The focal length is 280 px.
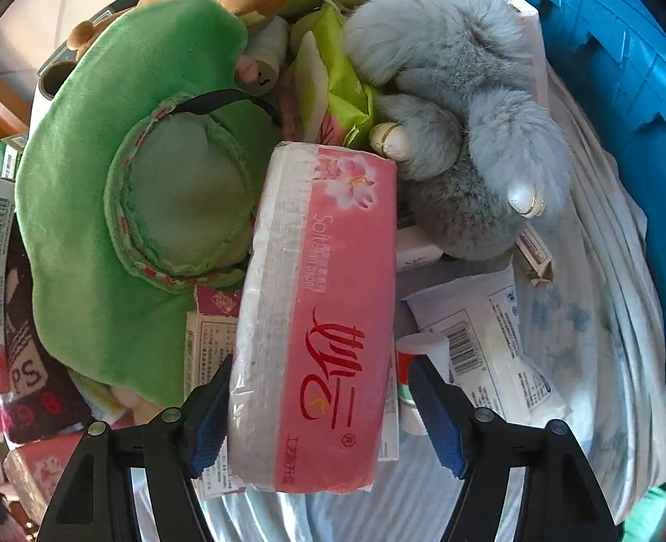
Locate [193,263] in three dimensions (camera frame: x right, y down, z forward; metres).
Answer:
(-0.062, -0.004, 0.114)

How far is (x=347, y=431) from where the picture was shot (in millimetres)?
66

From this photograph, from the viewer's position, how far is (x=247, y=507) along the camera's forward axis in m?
0.126

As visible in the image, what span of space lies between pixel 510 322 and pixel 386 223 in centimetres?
9.6

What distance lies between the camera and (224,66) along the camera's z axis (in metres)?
0.099

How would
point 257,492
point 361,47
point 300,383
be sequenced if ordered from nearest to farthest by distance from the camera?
point 300,383
point 361,47
point 257,492

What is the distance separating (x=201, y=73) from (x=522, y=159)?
0.134m

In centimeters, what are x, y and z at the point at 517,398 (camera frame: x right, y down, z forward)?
(10.1, 6.8, 11.7)

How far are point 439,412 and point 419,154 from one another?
8.9 cm

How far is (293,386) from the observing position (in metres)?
0.068

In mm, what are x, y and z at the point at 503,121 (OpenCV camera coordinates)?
(61, -55, 77)

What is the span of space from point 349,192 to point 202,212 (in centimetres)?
7.0

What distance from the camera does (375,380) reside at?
2.86 inches

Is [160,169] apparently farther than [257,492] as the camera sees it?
No

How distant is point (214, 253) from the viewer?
4.84 inches

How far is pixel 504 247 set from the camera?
0.118 m

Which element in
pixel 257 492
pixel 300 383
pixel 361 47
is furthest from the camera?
pixel 257 492

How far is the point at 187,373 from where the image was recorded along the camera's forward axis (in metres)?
0.109

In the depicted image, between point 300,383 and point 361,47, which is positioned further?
point 361,47

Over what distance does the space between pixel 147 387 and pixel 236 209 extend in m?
0.099

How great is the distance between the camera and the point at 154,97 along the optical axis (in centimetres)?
7.6

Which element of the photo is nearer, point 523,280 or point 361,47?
point 361,47

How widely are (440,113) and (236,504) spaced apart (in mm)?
240
